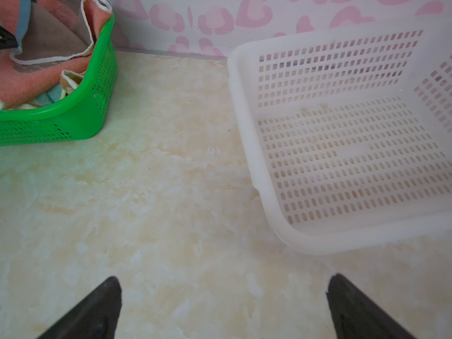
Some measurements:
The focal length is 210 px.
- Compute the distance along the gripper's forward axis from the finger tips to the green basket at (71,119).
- 9.5 in
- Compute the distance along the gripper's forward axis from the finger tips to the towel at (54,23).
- 13.1 in
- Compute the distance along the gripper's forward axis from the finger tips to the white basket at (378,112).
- 11.2 in
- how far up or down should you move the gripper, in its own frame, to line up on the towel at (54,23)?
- 5.2 in up
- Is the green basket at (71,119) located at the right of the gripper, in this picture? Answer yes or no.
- No
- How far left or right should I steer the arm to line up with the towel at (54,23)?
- 10.3 in to the left
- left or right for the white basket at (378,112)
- Right
